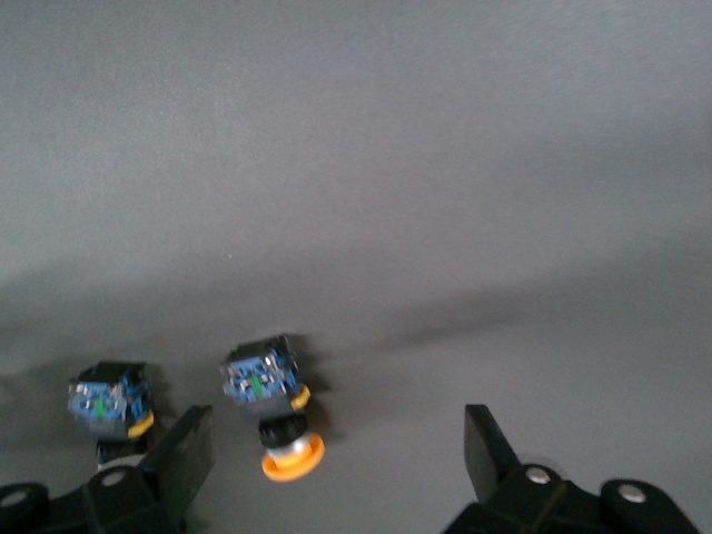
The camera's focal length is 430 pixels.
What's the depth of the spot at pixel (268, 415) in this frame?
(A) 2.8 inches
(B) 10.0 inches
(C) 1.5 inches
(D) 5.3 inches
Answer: B
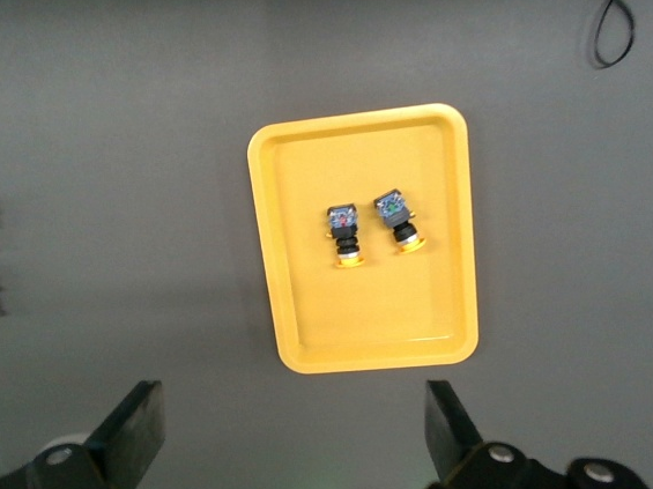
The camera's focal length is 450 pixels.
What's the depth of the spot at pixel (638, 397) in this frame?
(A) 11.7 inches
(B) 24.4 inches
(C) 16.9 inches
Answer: B
